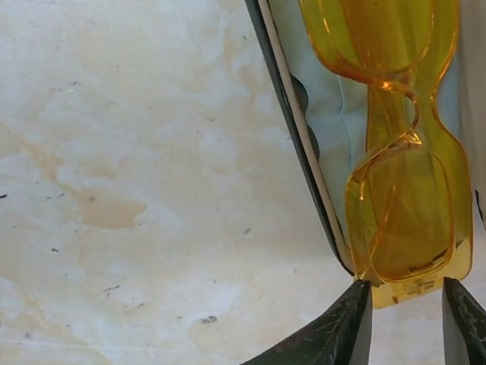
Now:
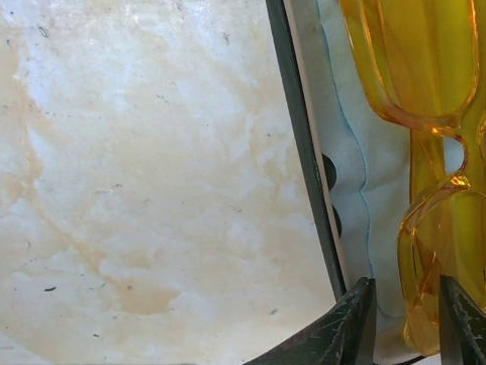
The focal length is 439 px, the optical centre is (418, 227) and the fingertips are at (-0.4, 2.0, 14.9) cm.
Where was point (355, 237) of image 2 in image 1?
[335, 158]
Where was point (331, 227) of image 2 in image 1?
[306, 152]
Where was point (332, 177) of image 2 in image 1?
[305, 99]
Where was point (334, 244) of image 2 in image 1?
[311, 169]
